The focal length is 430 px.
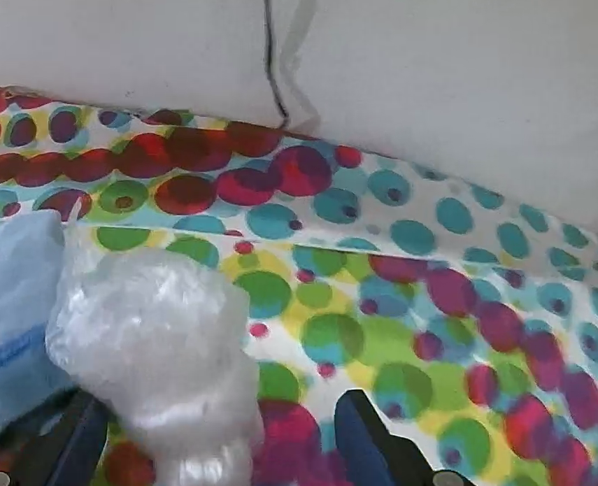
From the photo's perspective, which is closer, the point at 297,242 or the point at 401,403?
the point at 401,403

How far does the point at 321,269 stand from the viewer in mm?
186

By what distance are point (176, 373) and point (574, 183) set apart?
0.869 feet

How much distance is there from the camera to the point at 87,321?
0.299 feet

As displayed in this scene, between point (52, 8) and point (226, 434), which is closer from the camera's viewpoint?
point (226, 434)

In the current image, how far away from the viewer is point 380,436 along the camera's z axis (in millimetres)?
91

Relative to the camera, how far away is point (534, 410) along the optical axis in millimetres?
153

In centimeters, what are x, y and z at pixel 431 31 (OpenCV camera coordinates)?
(7.1, -10.7, 19.4)

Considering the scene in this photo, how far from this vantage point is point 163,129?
0.222m

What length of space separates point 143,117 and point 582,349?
0.876 feet

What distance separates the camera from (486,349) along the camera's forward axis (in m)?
0.171

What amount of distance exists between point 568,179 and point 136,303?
26.5 cm

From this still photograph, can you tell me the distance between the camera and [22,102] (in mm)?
224

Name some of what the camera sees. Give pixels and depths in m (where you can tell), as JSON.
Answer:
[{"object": "spotted bench", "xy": [467, 315], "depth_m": 0.182}, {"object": "light blue sock", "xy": [9, 322], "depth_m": 0.102}, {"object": "crumpled clear plastic bag", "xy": [159, 356]}]

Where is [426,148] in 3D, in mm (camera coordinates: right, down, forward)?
(76, -56, 242)

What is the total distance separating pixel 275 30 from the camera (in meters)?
0.204

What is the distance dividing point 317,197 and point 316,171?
0.018 metres

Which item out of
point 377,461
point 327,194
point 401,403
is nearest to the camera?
point 377,461
